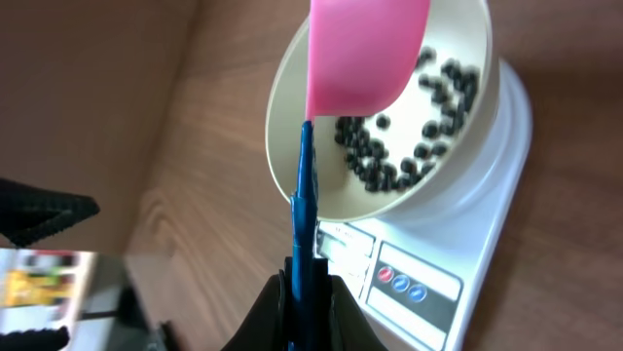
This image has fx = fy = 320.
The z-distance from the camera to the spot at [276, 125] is 25.8 cm.
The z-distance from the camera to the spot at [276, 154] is 25.0 cm.
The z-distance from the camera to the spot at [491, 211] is 19.6 cm.
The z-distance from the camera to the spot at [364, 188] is 24.7 cm.
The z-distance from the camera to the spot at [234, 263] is 44.7 cm.
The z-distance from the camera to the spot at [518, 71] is 22.2 cm.
